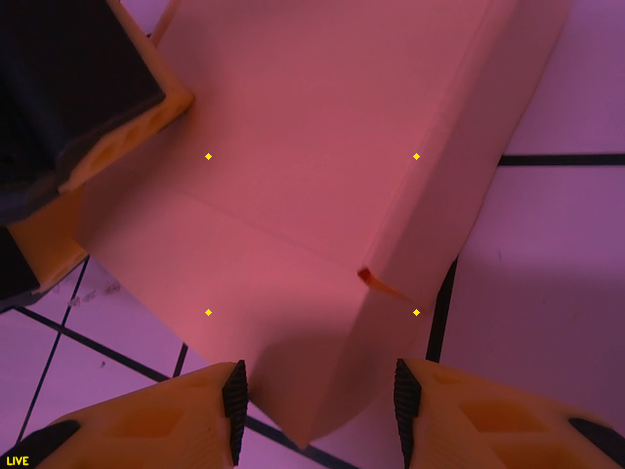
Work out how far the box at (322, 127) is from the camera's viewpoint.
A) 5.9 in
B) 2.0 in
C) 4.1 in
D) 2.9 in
C
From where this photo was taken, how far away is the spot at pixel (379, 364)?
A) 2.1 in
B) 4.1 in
B
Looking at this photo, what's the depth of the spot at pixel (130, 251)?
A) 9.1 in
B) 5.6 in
B
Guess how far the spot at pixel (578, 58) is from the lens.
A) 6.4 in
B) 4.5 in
B
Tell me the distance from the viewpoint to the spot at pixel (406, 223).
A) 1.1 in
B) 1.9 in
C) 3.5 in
C
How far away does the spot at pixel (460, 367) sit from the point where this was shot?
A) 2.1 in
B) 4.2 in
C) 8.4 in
B
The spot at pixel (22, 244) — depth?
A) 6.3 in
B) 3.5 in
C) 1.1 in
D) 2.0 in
A
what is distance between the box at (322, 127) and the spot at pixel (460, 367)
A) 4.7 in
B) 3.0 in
B
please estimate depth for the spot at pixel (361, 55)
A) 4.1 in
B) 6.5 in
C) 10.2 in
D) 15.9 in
A
